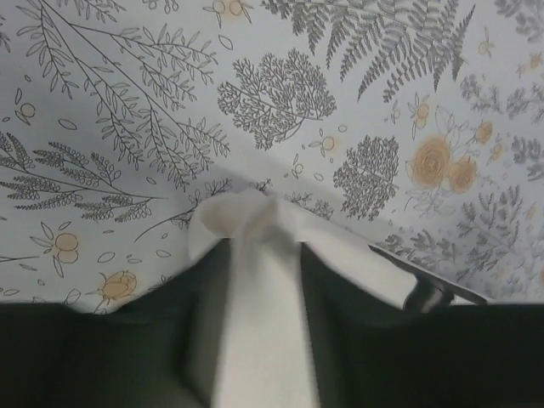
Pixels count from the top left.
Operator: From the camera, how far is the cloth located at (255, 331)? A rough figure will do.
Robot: 18 cm
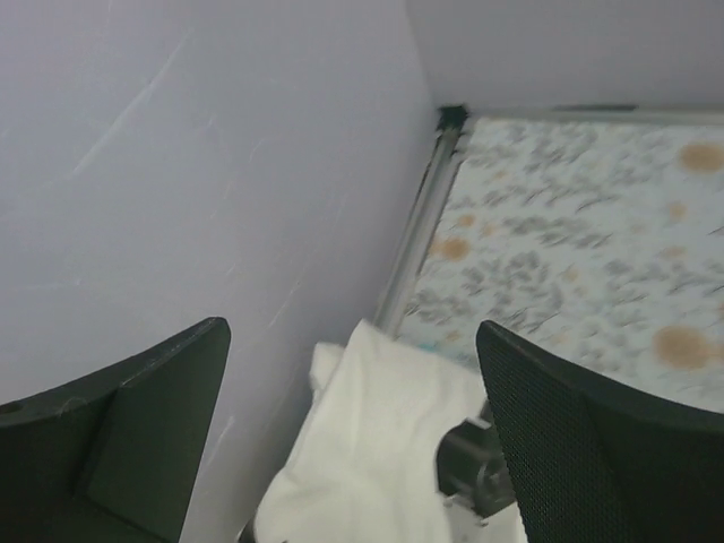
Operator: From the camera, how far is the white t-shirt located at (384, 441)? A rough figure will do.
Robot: 33 cm
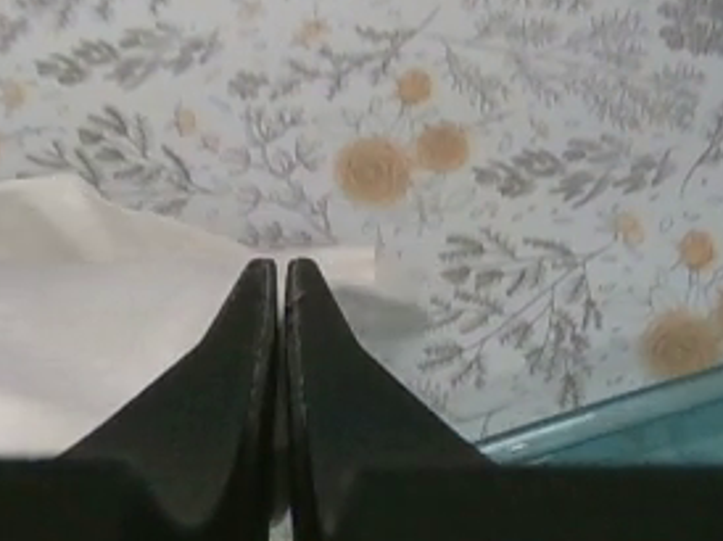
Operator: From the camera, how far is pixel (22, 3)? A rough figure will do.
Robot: 58 cm
